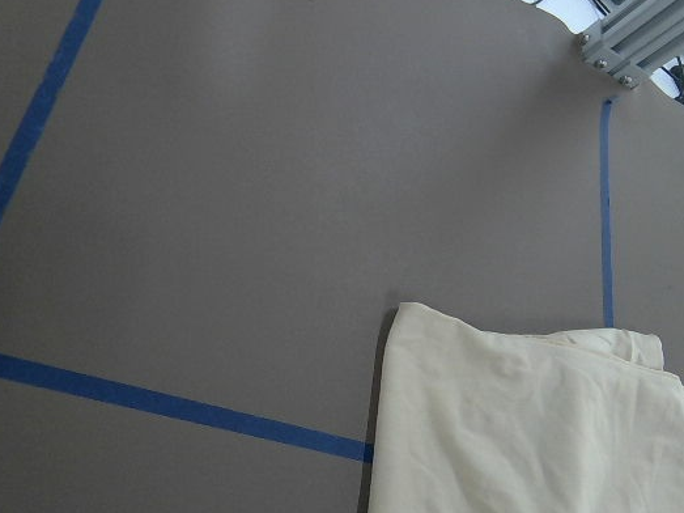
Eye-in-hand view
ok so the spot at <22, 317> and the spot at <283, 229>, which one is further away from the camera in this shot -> The spot at <283, 229>.
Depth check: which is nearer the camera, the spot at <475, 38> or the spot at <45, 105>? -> The spot at <45, 105>.
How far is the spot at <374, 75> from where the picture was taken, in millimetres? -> 424 mm.
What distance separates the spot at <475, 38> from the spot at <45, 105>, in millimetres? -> 326 mm.
